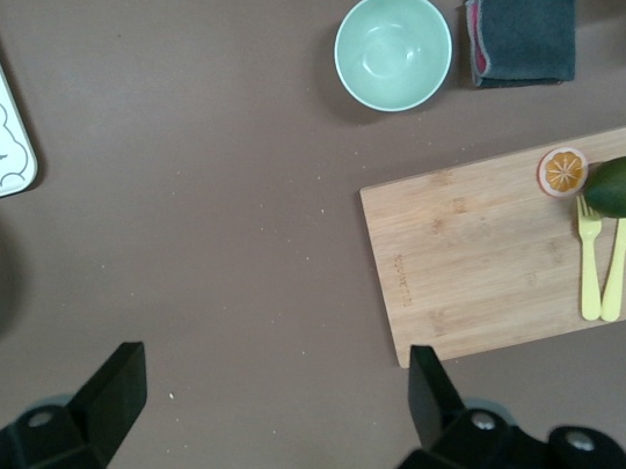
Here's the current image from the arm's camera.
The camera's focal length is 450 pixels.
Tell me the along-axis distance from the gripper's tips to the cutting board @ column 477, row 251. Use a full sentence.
The cutting board @ column 477, row 251 lies ahead of the gripper tips, along the gripper axis, by 36.5cm.
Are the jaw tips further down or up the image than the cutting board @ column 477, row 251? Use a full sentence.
In the image, the jaw tips appear further down.
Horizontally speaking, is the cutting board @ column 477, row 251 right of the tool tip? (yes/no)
Yes
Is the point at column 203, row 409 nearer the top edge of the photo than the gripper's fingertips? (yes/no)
No.
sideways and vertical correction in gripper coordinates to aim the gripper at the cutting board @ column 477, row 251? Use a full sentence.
In the gripper's own frame, pointing the fingers straight at the cutting board @ column 477, row 251 calls for a shift of 21.2cm to the right and 5.3cm down.
